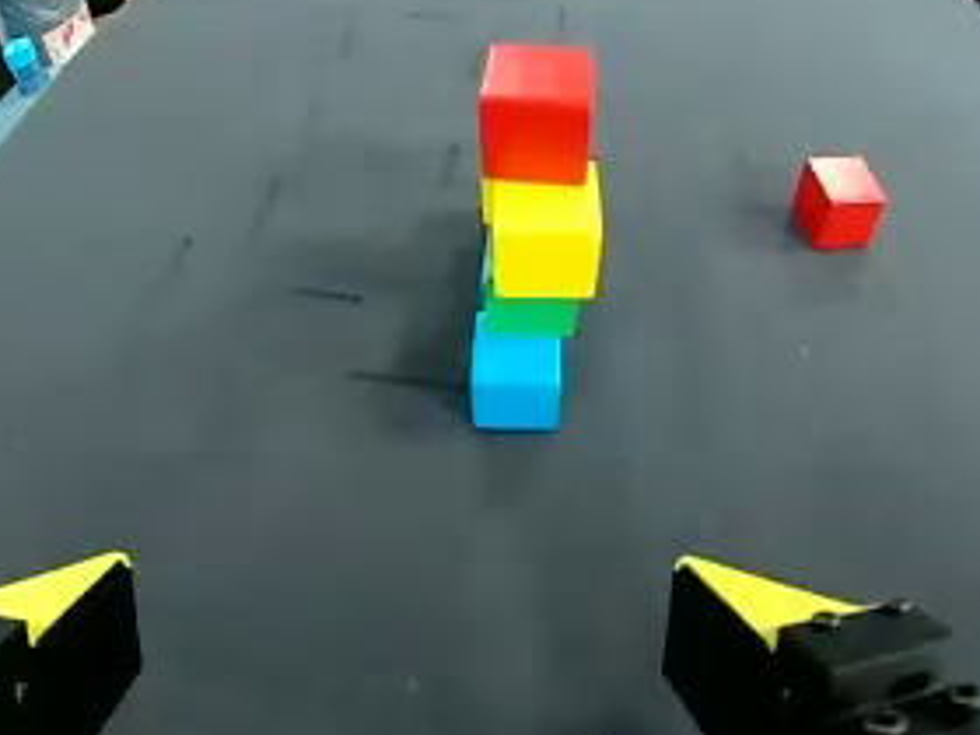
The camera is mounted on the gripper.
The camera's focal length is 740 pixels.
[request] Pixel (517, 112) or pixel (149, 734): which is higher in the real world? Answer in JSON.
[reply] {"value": "pixel (517, 112)"}
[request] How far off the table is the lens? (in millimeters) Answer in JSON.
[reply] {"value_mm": 234}
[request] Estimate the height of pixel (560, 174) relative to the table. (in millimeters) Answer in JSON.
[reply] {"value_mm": 95}
